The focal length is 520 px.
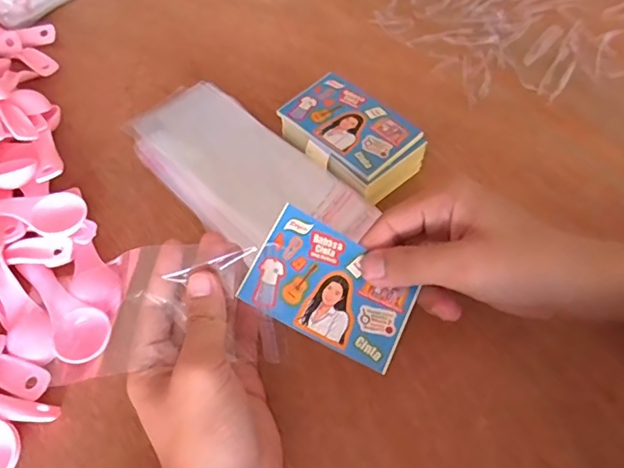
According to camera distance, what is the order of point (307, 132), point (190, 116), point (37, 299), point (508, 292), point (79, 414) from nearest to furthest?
point (508, 292)
point (79, 414)
point (37, 299)
point (307, 132)
point (190, 116)

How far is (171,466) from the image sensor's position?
0.238m

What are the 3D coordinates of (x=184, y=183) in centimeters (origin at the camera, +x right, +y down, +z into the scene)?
(-9.8, -3.8, 39.3)

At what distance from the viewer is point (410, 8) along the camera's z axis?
53.1 centimetres

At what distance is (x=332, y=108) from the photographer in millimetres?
395

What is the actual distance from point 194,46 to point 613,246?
39.2 cm

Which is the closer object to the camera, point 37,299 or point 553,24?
point 37,299

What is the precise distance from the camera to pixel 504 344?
0.341 meters

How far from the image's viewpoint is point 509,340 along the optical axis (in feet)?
1.122

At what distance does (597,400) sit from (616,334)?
4.7 centimetres

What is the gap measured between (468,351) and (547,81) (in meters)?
0.267

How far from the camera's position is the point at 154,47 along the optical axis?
499 millimetres

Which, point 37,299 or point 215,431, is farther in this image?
point 37,299

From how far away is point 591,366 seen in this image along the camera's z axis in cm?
33.2

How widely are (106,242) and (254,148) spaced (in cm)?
13.1

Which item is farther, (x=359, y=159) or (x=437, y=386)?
(x=359, y=159)

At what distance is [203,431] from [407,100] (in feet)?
1.081

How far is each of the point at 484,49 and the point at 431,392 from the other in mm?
331

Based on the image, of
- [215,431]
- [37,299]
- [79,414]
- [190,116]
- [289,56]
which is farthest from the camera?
[289,56]

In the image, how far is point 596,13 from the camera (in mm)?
529

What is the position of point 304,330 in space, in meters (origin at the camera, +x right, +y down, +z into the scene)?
(-0.004, 0.053, 0.287)

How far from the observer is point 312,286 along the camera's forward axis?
0.293 m

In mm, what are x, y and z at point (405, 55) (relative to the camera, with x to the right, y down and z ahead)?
(86, -166, 491)
